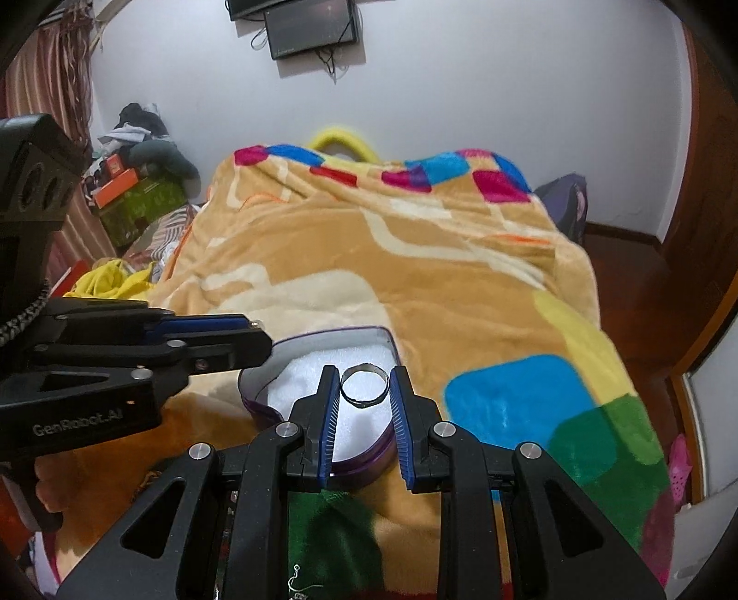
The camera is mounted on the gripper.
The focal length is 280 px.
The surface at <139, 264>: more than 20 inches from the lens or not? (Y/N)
Y.

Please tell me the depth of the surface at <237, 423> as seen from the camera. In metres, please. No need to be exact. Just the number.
0.16

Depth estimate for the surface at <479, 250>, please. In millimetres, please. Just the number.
297

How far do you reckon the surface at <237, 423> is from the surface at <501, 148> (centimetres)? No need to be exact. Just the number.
143

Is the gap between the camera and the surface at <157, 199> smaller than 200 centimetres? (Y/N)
Y.

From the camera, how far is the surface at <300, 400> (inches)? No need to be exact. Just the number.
4

